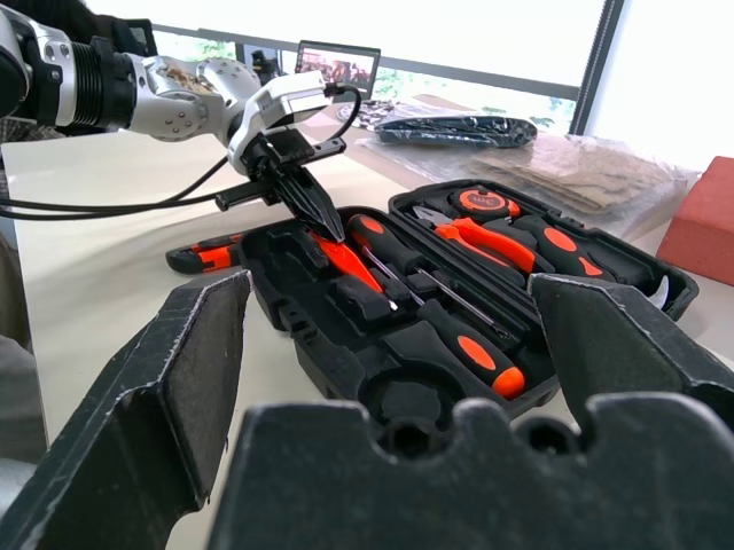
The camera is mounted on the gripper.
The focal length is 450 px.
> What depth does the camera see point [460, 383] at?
The depth is 248mm.
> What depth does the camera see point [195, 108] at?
The depth is 361mm.
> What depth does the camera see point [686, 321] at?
The depth is 345mm.
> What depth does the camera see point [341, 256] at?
The depth is 359mm.
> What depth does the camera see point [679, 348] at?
The depth is 63mm.
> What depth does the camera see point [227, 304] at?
The depth is 85mm.
